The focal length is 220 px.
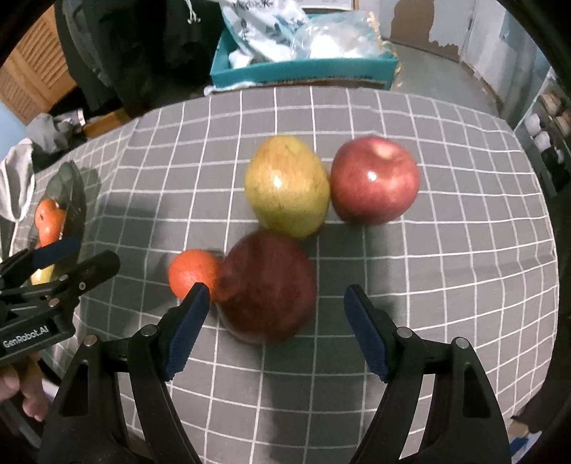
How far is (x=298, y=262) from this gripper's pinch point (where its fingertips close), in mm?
22

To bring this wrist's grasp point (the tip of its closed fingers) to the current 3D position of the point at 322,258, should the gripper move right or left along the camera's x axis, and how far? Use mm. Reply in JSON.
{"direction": "right", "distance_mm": 38}

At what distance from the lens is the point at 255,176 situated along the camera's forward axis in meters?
0.143

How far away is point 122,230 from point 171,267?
10.5 centimetres

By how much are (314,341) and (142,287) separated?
0.165 m

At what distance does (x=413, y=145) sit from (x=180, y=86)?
69.6 centimetres

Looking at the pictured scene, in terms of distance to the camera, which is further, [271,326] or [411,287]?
[411,287]

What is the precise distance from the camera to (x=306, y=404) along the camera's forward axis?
13.0cm

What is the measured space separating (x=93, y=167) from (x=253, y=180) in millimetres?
317

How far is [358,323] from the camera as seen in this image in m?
0.089

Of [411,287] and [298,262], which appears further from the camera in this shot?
[411,287]

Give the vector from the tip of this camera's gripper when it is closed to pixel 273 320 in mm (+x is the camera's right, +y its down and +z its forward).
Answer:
(-3, 13, -14)

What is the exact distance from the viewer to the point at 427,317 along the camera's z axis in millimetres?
145

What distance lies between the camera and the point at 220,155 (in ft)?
0.731

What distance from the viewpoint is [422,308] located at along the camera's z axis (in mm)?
149

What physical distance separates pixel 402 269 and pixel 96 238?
320mm

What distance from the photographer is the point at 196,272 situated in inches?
5.80

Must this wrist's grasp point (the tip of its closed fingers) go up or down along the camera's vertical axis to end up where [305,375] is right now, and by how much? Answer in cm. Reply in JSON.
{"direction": "down", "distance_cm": 7.6}

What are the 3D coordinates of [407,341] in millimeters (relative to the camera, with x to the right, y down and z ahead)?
(49, 42, 64)

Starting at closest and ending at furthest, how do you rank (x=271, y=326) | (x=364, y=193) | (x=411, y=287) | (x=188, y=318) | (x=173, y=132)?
(x=188, y=318) → (x=271, y=326) → (x=364, y=193) → (x=411, y=287) → (x=173, y=132)

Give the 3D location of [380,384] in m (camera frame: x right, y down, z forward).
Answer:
(0.082, 0.121, 0.127)

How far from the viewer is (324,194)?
0.147 metres

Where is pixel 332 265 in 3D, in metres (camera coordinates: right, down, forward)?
(0.047, 0.028, 0.178)

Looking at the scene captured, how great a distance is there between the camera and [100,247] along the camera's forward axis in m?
0.190

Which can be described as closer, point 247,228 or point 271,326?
point 271,326

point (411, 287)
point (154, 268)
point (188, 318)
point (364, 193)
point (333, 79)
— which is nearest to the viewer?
point (188, 318)

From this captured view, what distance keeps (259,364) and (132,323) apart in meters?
0.129
